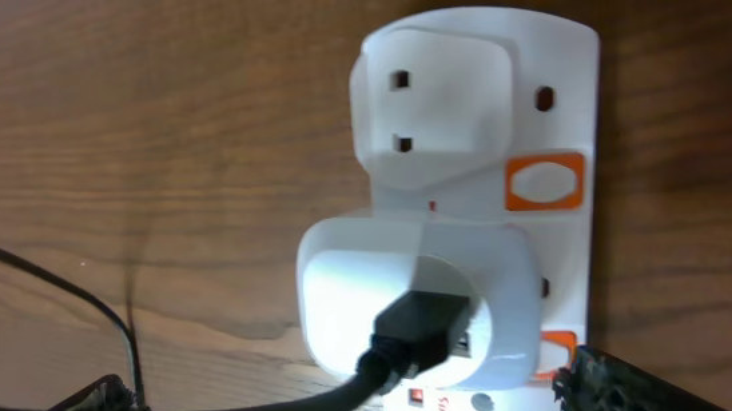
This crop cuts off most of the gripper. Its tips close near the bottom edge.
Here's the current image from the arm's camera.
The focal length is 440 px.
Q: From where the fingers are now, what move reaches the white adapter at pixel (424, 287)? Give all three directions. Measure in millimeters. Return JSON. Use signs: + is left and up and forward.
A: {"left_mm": -23, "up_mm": 15, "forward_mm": 22}
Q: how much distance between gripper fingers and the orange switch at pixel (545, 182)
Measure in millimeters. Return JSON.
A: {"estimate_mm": 85}
